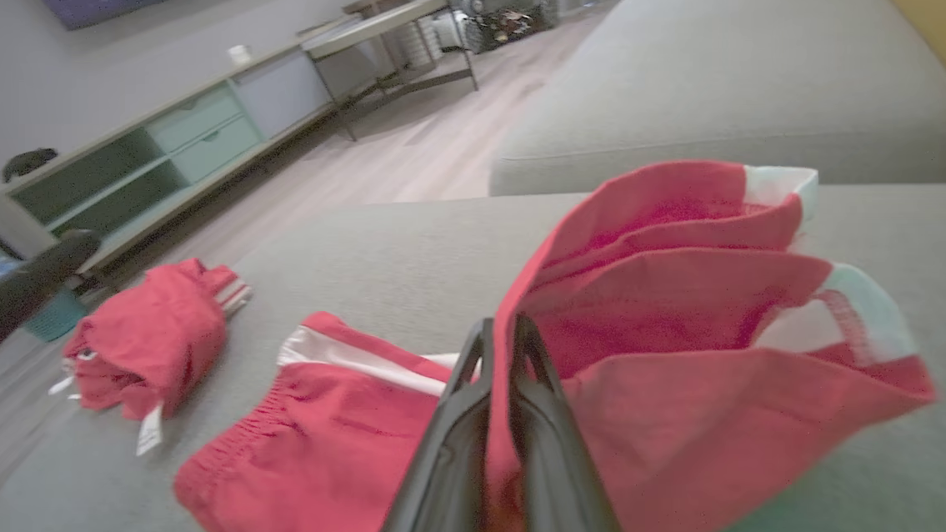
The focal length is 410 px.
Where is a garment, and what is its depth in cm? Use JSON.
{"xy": [145, 348], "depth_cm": 30.4}
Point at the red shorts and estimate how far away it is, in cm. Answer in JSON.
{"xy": [674, 323], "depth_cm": 12.9}
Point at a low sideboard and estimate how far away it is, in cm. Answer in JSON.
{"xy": [156, 148], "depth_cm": 173.1}
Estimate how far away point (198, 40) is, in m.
2.048
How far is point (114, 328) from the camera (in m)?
0.316
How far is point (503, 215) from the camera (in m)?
0.386
